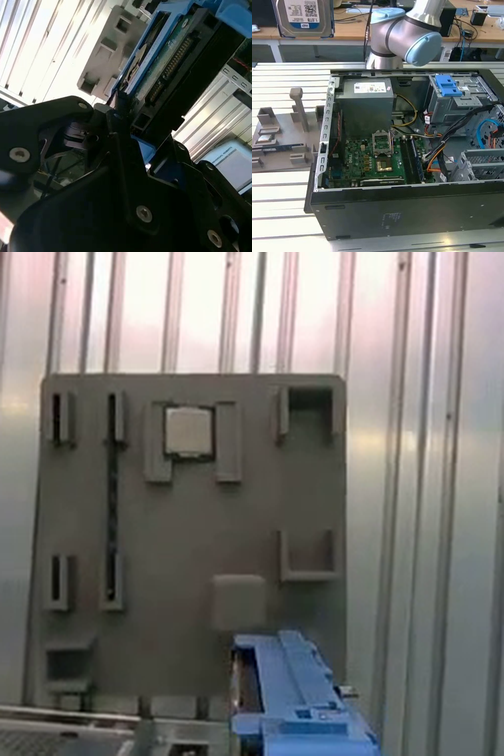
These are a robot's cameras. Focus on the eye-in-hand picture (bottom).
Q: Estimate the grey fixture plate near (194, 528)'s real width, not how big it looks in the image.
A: My estimate is 20.7 centimetres.
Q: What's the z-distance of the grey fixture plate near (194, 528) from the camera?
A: About 53.4 centimetres from the camera.
